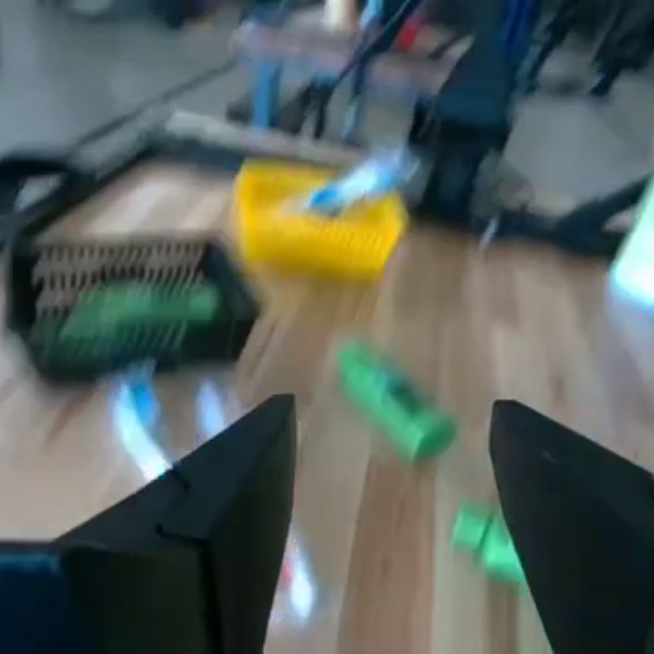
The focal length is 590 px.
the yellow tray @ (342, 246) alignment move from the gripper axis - Left by 1.3 cm, down by 5.3 cm.
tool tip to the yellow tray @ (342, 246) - 43.2 cm.
